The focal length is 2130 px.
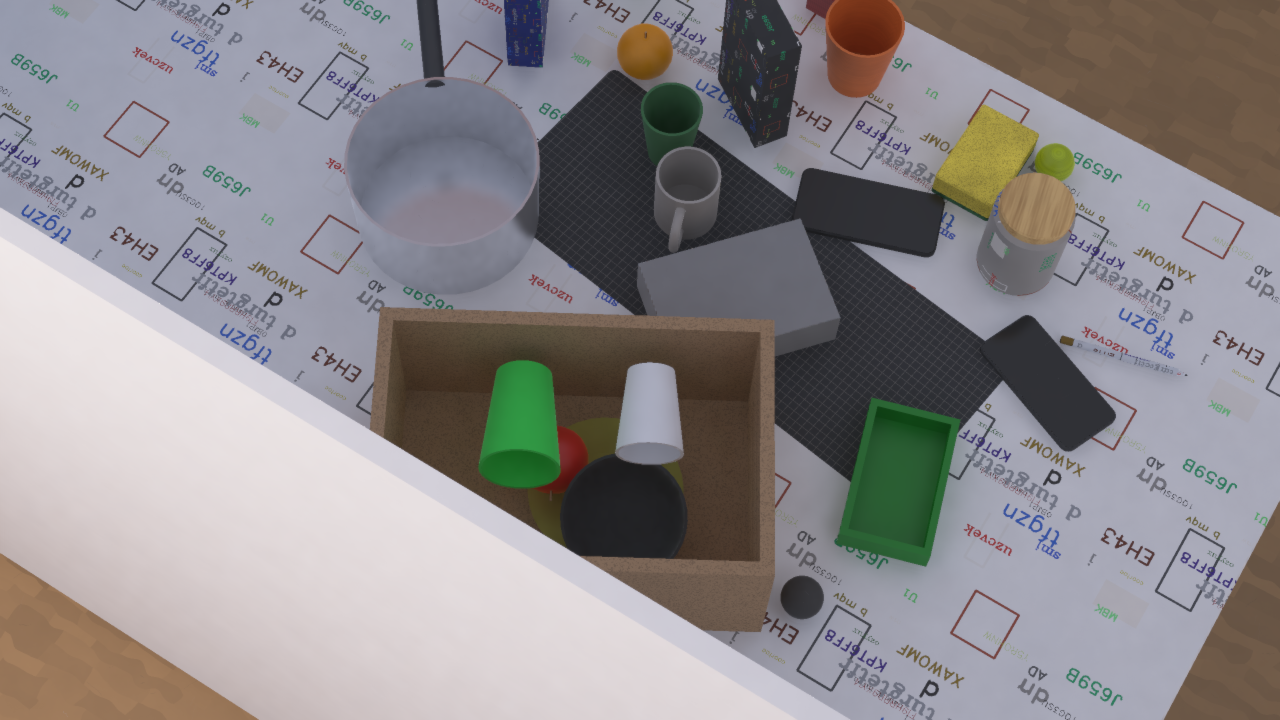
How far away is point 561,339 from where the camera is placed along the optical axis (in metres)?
2.069

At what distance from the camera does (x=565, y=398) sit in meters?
2.191

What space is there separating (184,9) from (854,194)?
77.7 centimetres

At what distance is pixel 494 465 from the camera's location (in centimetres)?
206.2

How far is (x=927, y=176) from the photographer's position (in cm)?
231.5

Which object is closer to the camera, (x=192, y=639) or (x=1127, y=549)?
(x=1127, y=549)

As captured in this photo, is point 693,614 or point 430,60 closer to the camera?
point 693,614

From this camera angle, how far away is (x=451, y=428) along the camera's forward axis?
2.174 m

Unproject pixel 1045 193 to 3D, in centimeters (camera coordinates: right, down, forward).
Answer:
(41.2, -16.9, 216.2)

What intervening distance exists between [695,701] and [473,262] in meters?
0.716

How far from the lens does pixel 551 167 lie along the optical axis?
2.308 meters

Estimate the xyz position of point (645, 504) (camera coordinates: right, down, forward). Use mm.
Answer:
(5, 143, 2109)

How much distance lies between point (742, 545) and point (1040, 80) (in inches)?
58.59

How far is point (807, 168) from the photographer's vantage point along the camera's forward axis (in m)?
2.307

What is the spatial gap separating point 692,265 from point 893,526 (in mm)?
339

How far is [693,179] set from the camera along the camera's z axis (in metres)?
2.286

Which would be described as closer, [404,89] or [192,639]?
[404,89]
